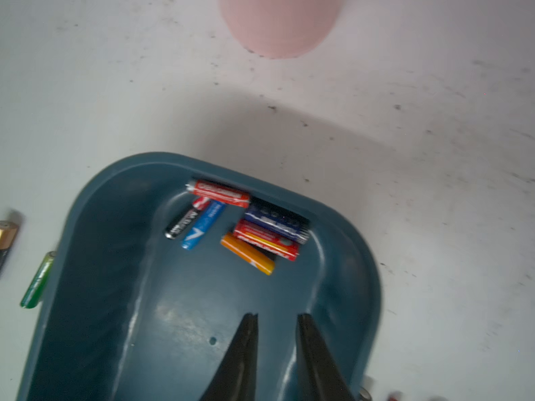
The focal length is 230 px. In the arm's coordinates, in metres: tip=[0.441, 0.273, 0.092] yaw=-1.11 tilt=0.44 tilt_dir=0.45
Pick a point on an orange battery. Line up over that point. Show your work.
Orange battery: at (248, 256)
Going straight down, the gripper lands at: (271, 268)
Offset right in the picture ≈ -0.017 m
Offset up in the picture ≈ 0.008 m
Picture right, in the arm's axes = (cos(yaw), sin(yaw)) = (cos(-1.11), sin(-1.11)) = (0.445, -0.896)
Picture up, in the arm's axes = (-sin(yaw), cos(yaw)) = (0.896, 0.445)
Move = offset right × picture right + offset up × picture up = -0.017 × (0.445, -0.896) + 0.008 × (0.896, 0.445) = (0.000, 0.019) m
Goal = tip + move = (0.441, 0.273) + (0.000, 0.019) = (0.441, 0.292) m
Distance to move = √(0.000² + 0.019²) = 0.019 m
Already lined up (within 0.02 m)? 0.019 < 0.02, so yes
